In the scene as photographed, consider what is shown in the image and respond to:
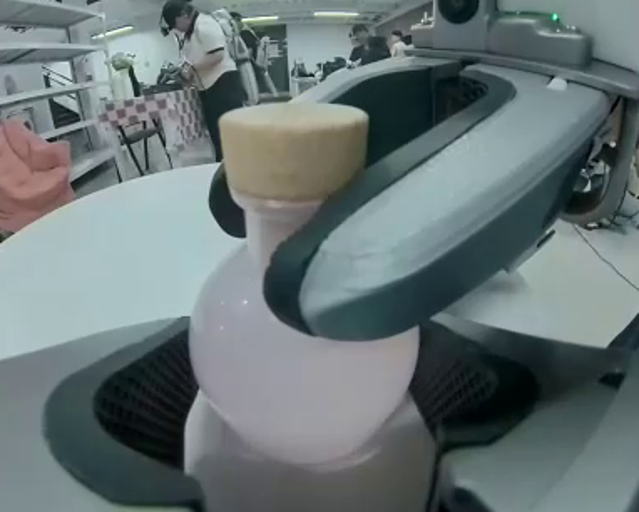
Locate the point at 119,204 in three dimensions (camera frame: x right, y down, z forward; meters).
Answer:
(-0.255, -0.054, 0.263)

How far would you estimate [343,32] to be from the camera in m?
4.004

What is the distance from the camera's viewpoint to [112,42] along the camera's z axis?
3.131 metres

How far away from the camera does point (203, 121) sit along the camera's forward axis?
176.5 centimetres

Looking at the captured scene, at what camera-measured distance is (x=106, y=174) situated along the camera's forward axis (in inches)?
81.82

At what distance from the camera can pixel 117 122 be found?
1255 millimetres

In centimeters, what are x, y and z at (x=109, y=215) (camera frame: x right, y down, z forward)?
(-25.6, -3.8, 24.9)

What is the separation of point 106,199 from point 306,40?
5764mm

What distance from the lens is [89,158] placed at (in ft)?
6.707

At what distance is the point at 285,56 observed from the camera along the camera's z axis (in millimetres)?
4157

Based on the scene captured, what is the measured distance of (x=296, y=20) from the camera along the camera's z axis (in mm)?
3720
